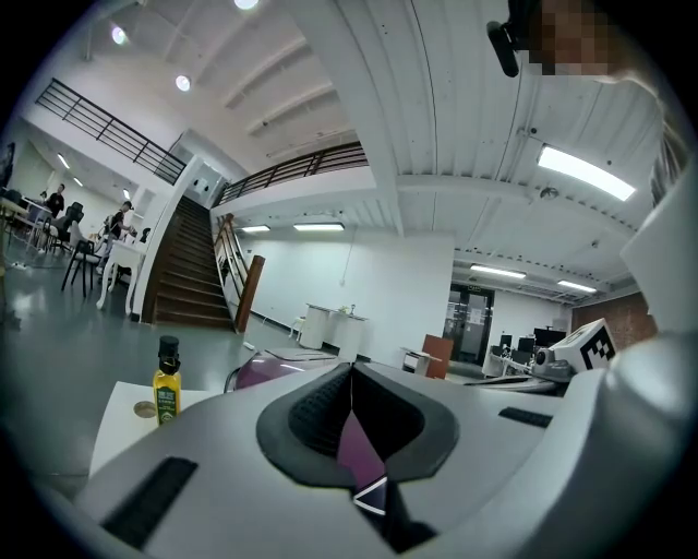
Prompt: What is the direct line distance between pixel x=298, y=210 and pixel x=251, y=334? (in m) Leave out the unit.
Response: 2.62

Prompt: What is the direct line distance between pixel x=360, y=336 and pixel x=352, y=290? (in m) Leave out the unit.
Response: 0.92

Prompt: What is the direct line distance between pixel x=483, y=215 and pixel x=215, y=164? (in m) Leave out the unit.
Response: 8.54

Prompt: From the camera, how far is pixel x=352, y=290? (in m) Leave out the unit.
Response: 3.15

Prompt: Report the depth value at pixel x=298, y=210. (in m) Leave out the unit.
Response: 3.30

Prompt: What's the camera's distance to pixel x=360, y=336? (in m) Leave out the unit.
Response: 2.58

